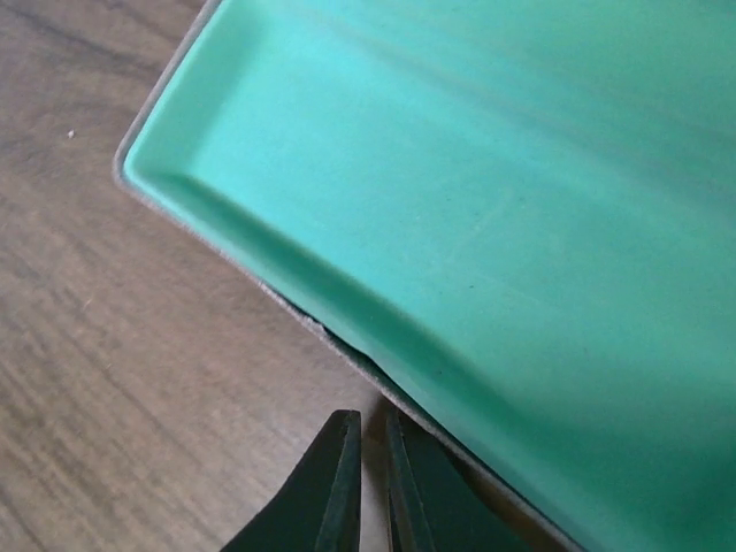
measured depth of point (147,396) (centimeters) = 12.4
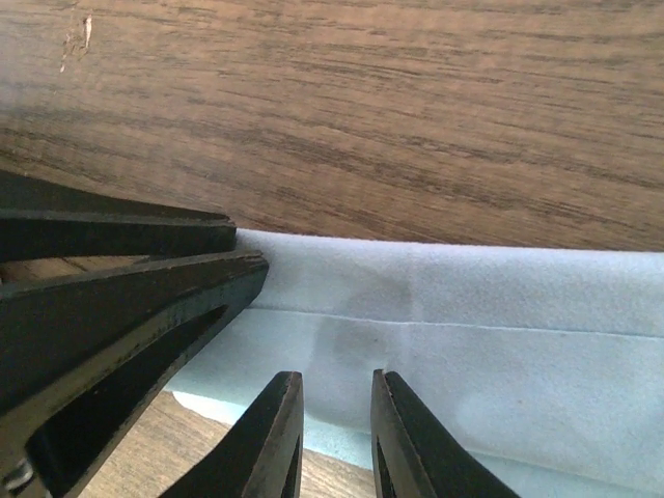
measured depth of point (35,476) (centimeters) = 7.3
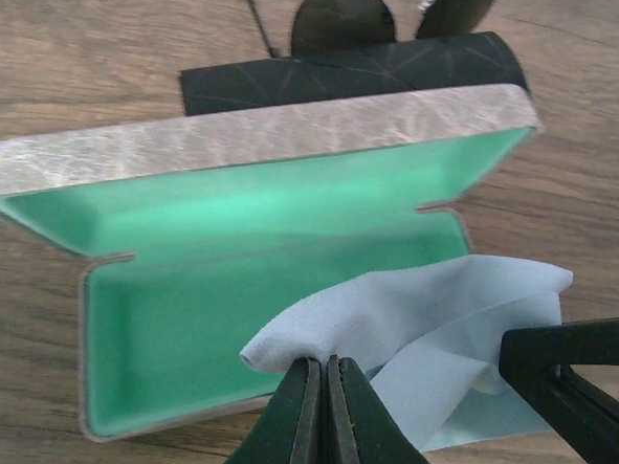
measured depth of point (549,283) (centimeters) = 12.7
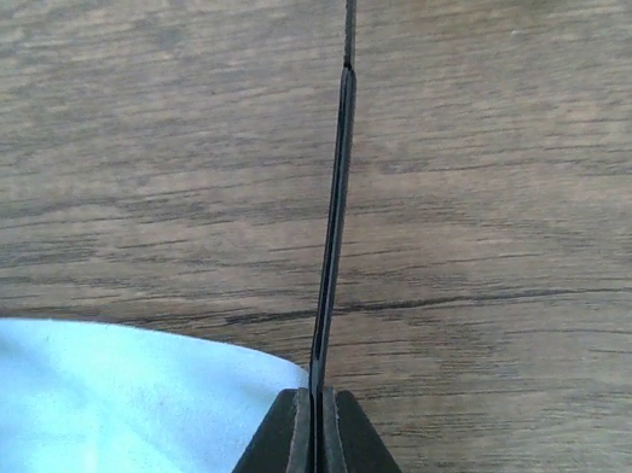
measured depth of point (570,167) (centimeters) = 10.6
